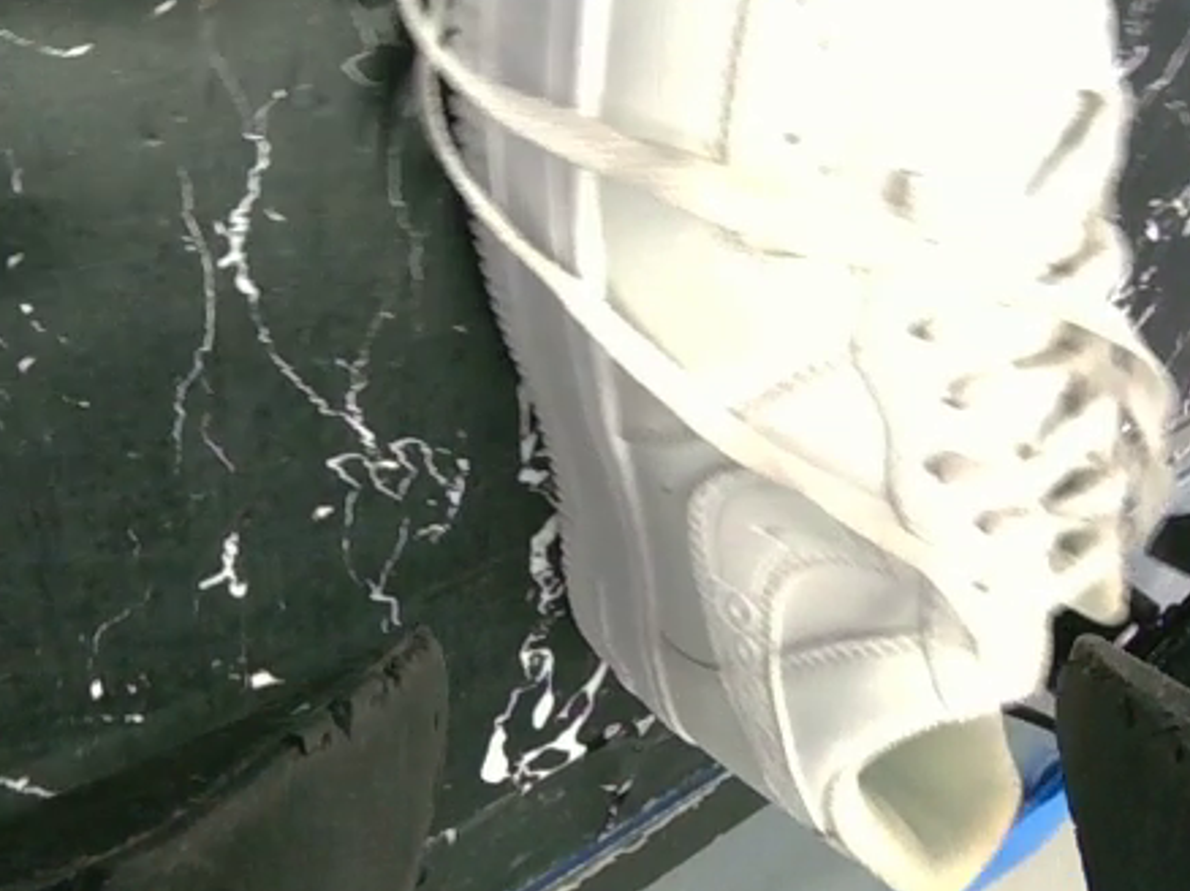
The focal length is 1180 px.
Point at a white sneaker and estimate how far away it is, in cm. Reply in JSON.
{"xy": [764, 25], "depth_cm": 15.8}
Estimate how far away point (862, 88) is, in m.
0.168
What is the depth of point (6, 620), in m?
0.191
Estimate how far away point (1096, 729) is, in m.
0.129
